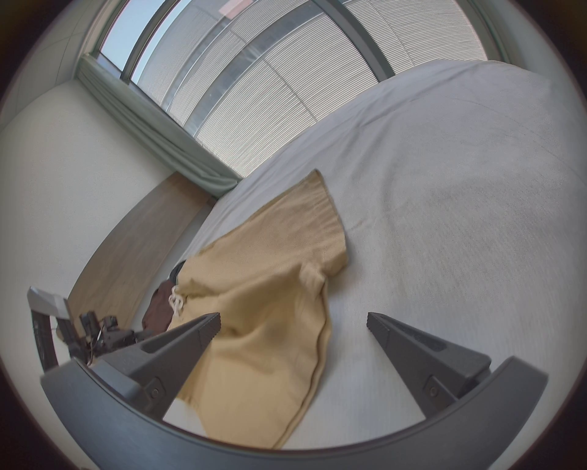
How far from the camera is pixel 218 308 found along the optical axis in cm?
14.8

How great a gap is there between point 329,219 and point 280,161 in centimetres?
57.3

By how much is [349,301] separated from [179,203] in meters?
1.365

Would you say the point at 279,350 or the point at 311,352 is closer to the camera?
the point at 311,352

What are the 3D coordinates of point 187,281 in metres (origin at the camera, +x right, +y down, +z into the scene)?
(-0.189, 0.083, 0.247)

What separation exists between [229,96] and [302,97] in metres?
0.508

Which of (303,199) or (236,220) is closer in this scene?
(303,199)

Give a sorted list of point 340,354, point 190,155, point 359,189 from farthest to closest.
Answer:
point 190,155, point 359,189, point 340,354

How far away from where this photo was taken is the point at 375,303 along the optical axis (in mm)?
96

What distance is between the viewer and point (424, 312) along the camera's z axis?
7.1cm

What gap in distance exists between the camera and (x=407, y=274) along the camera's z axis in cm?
9.2

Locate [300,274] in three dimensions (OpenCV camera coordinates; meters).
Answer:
(0.006, 0.032, 0.130)

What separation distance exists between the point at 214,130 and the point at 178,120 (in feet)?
1.153

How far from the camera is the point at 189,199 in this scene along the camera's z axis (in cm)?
114.5

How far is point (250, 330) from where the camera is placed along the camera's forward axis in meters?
0.138

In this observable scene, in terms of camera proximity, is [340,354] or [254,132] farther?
[254,132]

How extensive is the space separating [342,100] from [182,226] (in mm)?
1440

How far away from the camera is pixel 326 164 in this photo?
0.296 m

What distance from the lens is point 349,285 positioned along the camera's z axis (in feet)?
0.385

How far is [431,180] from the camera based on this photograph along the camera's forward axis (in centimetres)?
11.6

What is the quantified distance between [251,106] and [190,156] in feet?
1.953

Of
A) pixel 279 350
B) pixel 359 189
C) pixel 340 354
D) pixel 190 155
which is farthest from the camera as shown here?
pixel 190 155

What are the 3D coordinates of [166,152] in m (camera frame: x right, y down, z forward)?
(-1.007, -0.653, 0.964)
